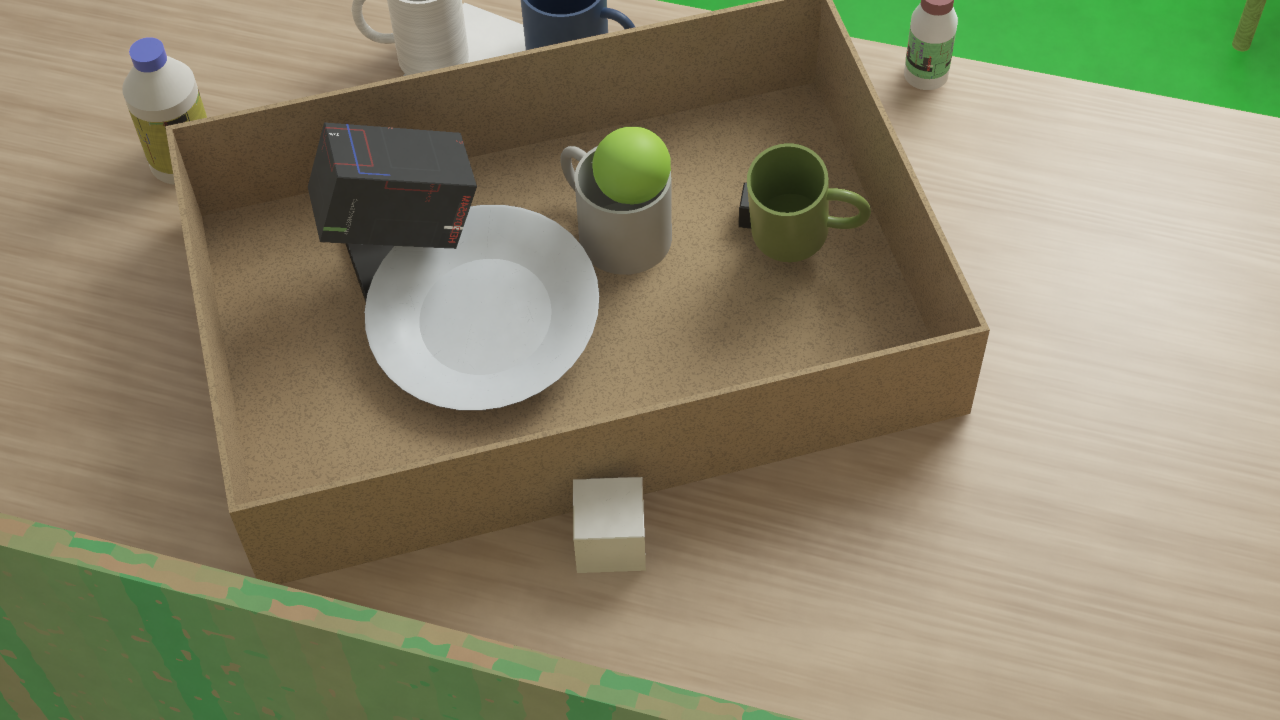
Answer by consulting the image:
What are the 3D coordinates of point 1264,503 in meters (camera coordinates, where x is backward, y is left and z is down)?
(-1.463, -0.505, 0.116)

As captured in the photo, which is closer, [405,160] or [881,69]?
[405,160]

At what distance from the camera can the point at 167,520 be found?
1.476 m

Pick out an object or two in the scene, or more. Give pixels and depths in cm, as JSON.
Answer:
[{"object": "plate", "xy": [484, 311], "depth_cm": 156.8}, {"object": "block", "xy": [609, 524], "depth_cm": 140.2}]

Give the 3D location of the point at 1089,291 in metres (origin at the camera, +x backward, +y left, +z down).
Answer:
(-1.590, -0.395, -0.060)

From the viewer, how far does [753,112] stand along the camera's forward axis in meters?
1.715

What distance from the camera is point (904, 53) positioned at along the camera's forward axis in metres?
1.760

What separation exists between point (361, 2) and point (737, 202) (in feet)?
1.327

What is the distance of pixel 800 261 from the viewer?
161.2 cm

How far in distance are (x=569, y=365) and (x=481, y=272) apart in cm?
13.6

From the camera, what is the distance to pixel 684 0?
2.942 meters

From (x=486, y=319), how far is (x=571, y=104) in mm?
237

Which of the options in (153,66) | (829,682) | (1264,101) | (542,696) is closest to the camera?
(542,696)

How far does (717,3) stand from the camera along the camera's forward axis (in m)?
2.937

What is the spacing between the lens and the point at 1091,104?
1.716 metres

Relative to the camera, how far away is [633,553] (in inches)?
55.74

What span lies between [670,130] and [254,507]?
579 mm

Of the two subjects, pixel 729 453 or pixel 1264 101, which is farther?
pixel 1264 101
